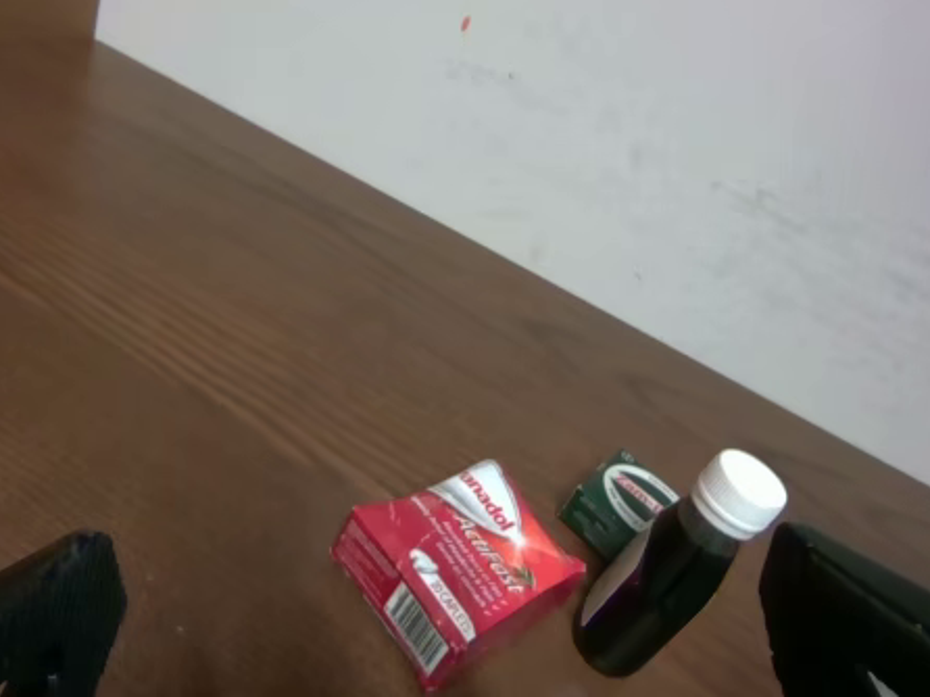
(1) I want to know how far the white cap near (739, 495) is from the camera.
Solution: 25.6 cm
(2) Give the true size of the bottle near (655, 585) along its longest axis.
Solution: 11.7 cm
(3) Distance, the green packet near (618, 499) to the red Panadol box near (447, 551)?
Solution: 12.8 cm
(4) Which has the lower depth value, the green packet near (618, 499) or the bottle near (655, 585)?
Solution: the bottle
